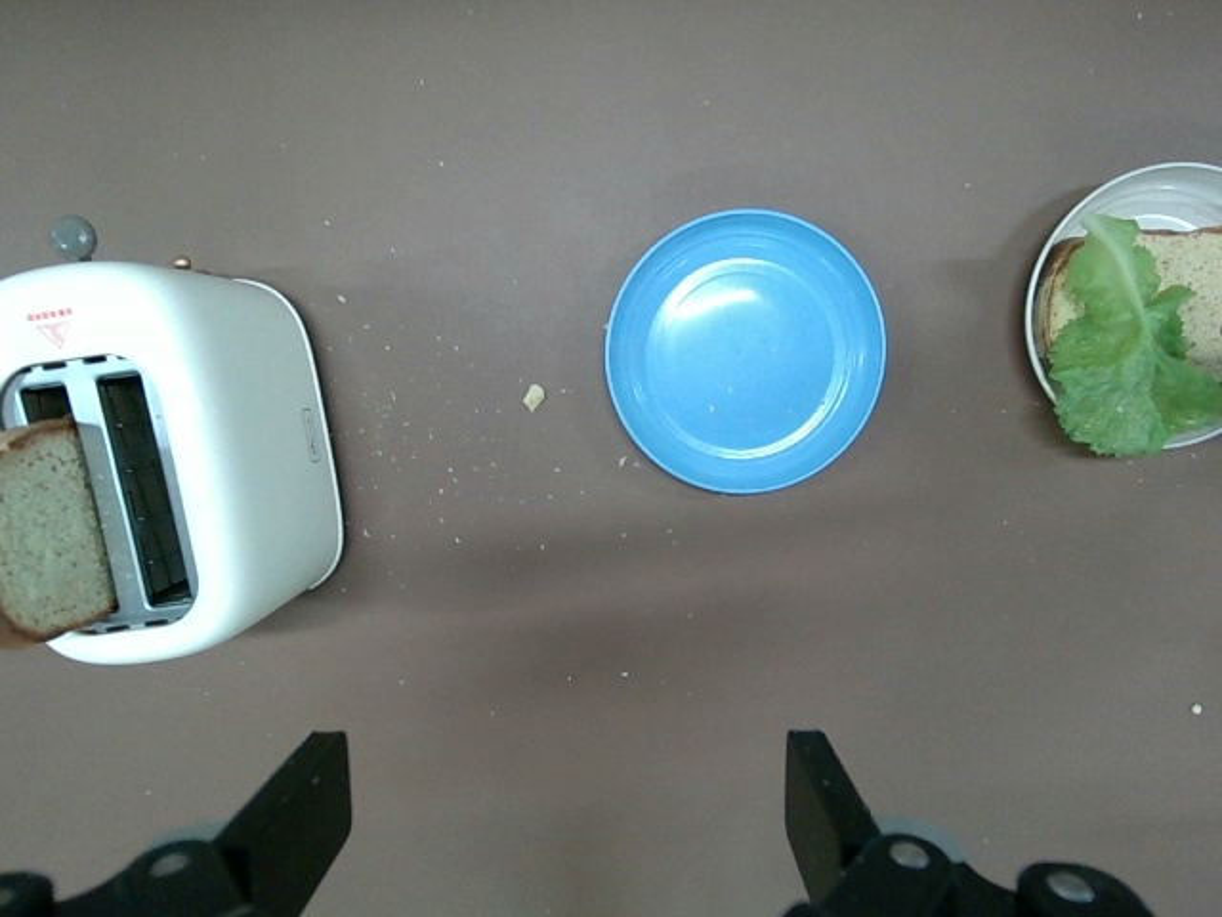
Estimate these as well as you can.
Leave the rightmost of the two items and take the other. Which one gets taken, the toast slice at column 58, row 587 or the lettuce at column 1131, row 392? Answer in JSON. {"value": "the toast slice"}
Looking through the camera, which side of the lettuce at column 1131, row 392 does the toast slice at column 58, row 587 not sit on, left or right? Answer in JSON. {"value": "right"}
